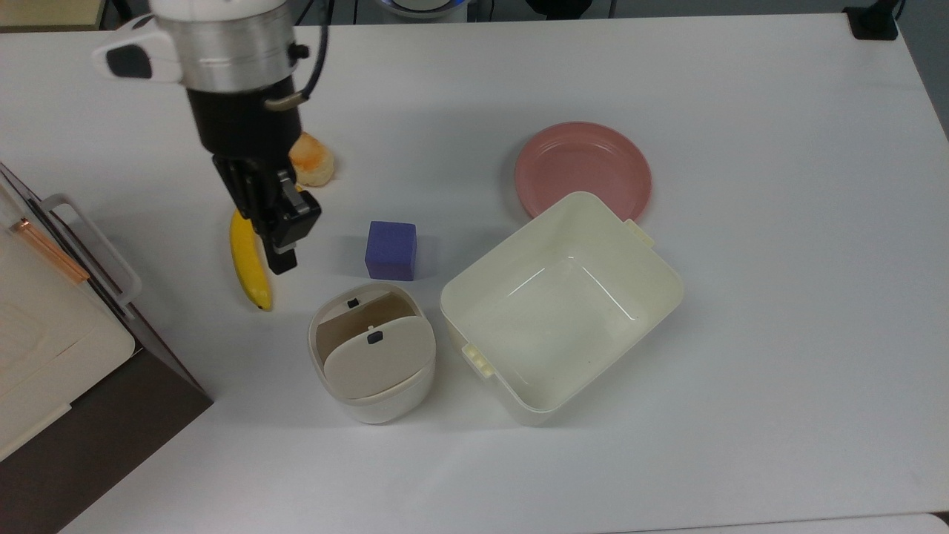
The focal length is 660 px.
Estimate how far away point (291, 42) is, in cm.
45.0
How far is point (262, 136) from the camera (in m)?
0.46
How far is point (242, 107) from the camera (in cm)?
44.7
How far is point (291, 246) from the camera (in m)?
0.56
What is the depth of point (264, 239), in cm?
54.7
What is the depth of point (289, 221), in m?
0.49
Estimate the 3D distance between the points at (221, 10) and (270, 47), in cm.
3.8
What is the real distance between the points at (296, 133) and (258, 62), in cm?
7.0
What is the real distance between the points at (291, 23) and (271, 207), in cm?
13.9
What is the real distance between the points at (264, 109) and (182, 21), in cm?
7.7
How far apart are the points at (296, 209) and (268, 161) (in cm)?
4.0
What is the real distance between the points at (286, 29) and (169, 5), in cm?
7.1
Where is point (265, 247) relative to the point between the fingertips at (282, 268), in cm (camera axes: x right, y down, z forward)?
-0.8, -1.8, -2.2
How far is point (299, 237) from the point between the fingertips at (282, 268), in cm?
5.8
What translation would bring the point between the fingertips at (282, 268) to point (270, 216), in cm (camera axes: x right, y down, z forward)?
0.7, -4.1, -5.6
